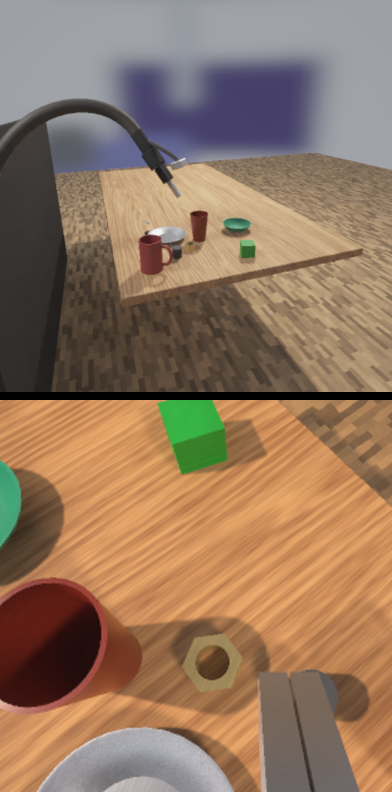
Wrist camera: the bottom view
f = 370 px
depth from camera for the block at pixel (x=194, y=430)
(in cm) Leave out the unit. 29.6
depth from camera for the cup at pixel (x=51, y=648)
(in cm) Leave out the unit. 26.8
depth from camera for point (x=82, y=613)
(in cm) Leave out the unit. 26.5
